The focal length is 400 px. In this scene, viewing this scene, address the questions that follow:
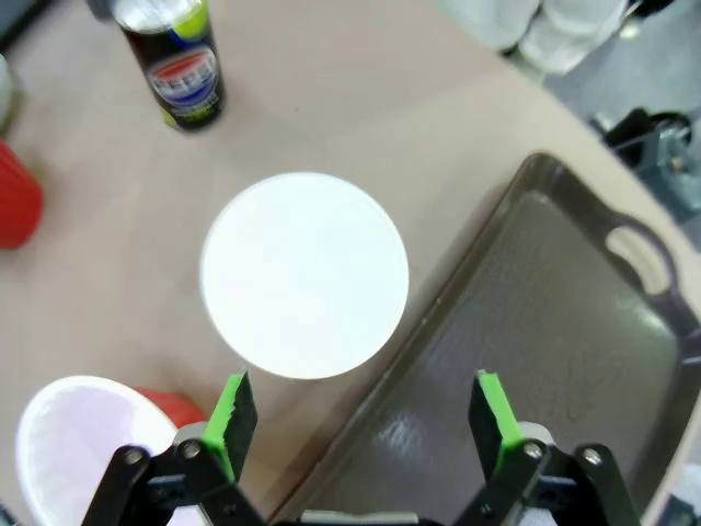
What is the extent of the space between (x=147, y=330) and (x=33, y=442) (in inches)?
4.66

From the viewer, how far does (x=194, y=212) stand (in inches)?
10.15

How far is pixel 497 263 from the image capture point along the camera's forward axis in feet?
0.914

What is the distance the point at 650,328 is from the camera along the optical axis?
0.952 feet

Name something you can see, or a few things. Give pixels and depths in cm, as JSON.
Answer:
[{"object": "can", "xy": [181, 59], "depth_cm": 18.5}, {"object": "cup", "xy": [88, 461], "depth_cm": 16.8}]

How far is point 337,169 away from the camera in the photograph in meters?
0.276

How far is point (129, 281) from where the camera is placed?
9.59 inches

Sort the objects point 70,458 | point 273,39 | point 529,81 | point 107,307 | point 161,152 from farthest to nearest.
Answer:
point 529,81, point 273,39, point 161,152, point 107,307, point 70,458

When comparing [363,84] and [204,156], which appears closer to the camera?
[204,156]

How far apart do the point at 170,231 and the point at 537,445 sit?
0.250 m

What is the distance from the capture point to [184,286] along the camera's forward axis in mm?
249

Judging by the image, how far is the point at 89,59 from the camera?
10.45 inches

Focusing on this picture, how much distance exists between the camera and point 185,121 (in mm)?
249

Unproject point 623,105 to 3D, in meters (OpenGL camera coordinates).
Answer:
(1.039, 0.644, -1.202)

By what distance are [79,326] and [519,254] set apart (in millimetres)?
327

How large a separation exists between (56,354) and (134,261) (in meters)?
0.094

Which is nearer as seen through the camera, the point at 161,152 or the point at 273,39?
the point at 161,152

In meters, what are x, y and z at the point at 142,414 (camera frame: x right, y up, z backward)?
(-0.088, -0.059, -0.141)
